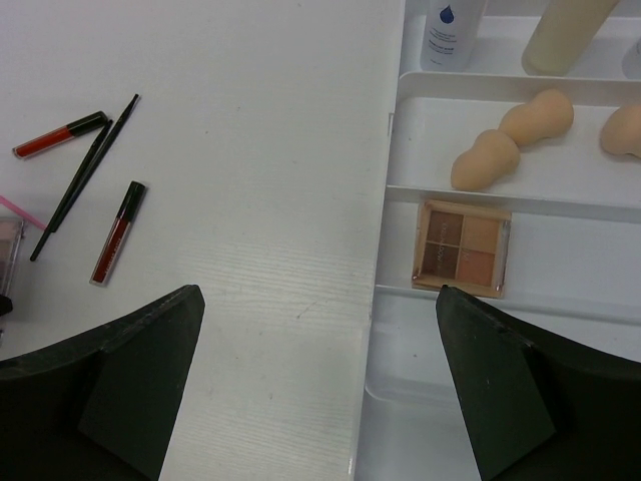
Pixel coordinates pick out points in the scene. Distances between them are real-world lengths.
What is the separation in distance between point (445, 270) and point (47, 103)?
1.463 feet

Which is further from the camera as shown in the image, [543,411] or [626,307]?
[626,307]

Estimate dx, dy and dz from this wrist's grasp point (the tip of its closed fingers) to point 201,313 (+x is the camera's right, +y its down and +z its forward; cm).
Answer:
(-4.5, 0.8, 0.5)

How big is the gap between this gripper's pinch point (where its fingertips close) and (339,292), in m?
0.186

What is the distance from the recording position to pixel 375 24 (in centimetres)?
38.9

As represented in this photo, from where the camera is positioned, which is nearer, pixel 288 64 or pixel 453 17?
pixel 453 17

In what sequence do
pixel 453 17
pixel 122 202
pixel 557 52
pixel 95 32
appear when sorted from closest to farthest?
1. pixel 453 17
2. pixel 557 52
3. pixel 122 202
4. pixel 95 32

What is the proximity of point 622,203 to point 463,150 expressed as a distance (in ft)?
0.427

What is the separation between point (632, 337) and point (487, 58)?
0.856 ft

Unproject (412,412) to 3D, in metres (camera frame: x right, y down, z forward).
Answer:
(0.073, 0.133, 0.301)

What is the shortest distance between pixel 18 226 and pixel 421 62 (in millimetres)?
426

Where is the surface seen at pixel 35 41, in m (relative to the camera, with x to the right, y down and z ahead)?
(-0.324, -0.227, 0.450)

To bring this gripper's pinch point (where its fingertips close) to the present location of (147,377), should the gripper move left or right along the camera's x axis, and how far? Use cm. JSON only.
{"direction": "left", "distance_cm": 4.5}

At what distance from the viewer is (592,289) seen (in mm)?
300

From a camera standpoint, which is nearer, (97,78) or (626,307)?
(626,307)

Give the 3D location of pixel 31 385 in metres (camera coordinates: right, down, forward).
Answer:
(-0.047, 0.024, 0.064)

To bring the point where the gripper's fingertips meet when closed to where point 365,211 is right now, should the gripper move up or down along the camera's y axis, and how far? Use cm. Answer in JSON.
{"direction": "up", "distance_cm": 4.4}

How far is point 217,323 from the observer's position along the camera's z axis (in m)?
0.342

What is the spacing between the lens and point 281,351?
12.92 inches

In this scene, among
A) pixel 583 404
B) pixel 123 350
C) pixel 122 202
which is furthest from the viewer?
pixel 122 202

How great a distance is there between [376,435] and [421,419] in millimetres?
37

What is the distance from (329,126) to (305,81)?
0.182 feet

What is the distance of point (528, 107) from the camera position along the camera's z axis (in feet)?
1.024

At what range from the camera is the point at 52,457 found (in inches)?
2.74

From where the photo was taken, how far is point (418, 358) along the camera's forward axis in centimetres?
30.8

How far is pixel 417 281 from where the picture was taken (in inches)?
11.84

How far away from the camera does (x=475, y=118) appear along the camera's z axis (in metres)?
0.346
